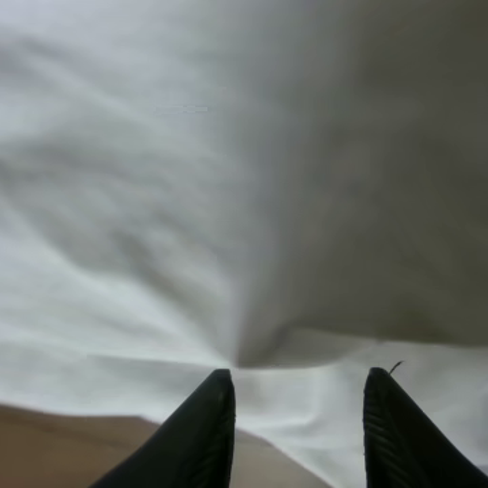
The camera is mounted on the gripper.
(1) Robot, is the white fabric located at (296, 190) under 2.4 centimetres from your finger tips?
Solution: no
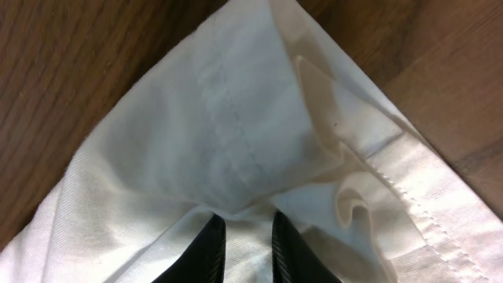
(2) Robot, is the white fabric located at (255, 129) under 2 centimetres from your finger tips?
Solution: no
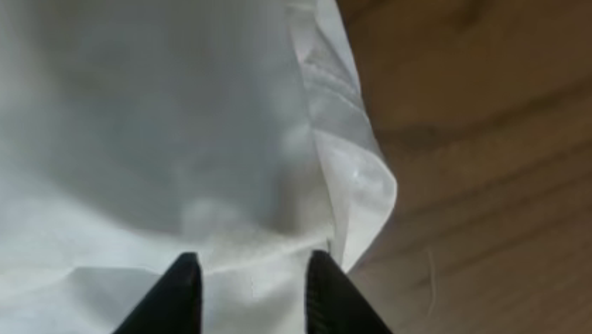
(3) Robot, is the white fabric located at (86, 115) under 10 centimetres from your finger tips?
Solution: yes
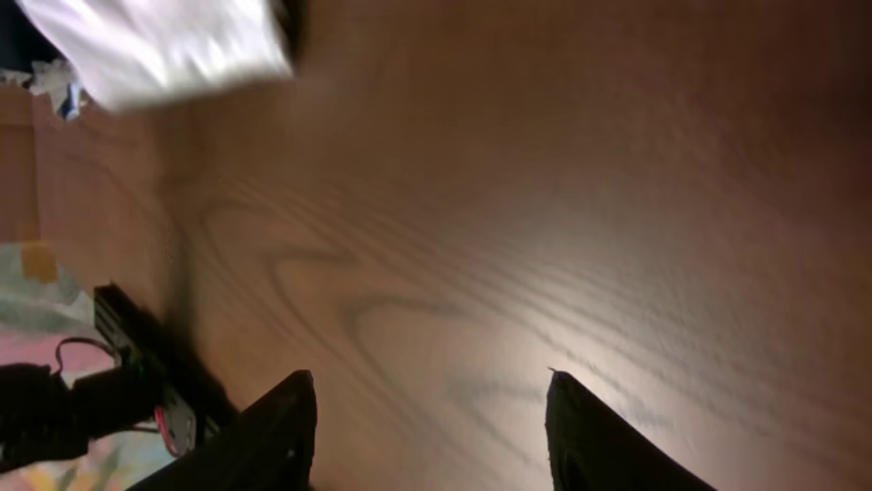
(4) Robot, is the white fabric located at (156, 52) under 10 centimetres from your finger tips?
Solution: no
